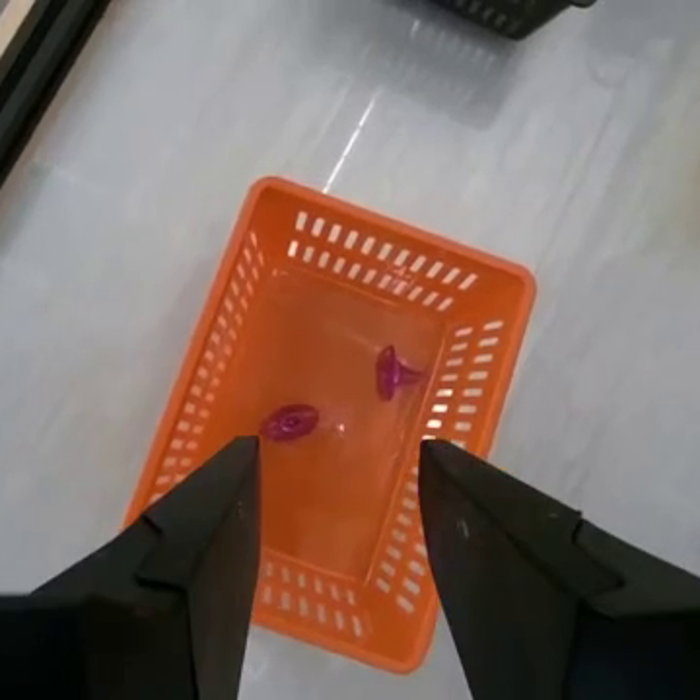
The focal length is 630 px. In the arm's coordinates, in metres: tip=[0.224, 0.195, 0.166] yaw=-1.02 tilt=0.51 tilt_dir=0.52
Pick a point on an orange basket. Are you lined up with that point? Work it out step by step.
Orange basket: at (337, 438)
Spot straight below the gripper: (303, 461)
Gap right in the picture: about 0.016 m
Gap up in the picture: about 0.010 m
Picture right, in the arm's axes = (cos(yaw), sin(yaw)) = (cos(-1.02), sin(-1.02)) = (0.523, -0.852)
Picture up, in the arm's axes = (-sin(yaw), cos(yaw)) = (0.852, 0.523)
Move = gap right * picture right + gap up * picture up = 0.016 * (0.523, -0.852) + 0.010 * (0.852, 0.523) = (0.017, -0.008) m
New position = tip + move = (0.224, 0.195) + (0.017, -0.008) = (0.241, 0.187) m
Length of the move = sqrt(0.017^2 + (-0.008)^2) = 0.019 m
Lined up (within 0.02 m)? 0.019 < 0.02, so yes
